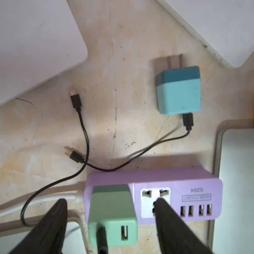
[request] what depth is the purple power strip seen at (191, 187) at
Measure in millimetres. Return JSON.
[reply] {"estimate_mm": 159}
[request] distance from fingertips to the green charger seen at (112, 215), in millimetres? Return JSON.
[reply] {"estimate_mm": 25}
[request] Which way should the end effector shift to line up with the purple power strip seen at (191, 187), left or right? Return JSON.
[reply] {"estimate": "right"}
